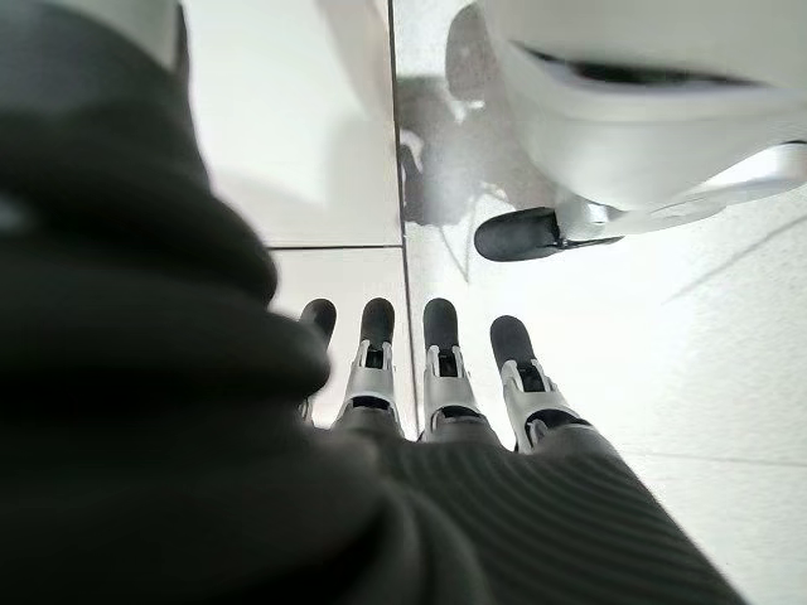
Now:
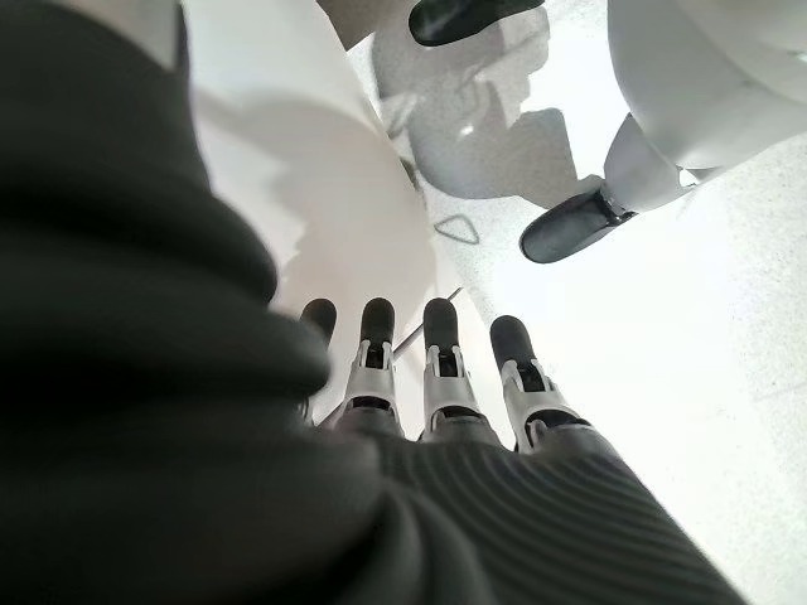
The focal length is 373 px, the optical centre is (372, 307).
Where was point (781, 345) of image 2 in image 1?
[656, 411]
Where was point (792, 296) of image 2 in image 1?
[686, 374]
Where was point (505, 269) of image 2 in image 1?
[454, 250]
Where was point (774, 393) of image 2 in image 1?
[631, 449]
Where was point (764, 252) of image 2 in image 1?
[681, 326]
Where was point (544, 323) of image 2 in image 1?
[467, 313]
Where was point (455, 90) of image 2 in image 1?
[481, 54]
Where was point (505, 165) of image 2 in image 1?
[495, 151]
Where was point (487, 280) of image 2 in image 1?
[435, 255]
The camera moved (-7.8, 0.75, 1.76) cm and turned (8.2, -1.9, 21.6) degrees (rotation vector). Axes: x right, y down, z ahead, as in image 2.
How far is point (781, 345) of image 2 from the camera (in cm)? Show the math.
Same point in image 1: (656, 411)
Lens distortion: too large to triangulate
Estimated depth: about 47.1 cm
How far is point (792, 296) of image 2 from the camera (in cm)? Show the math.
Same point in image 1: (686, 374)
Lens distortion: too large to triangulate
Estimated depth: about 45.8 cm
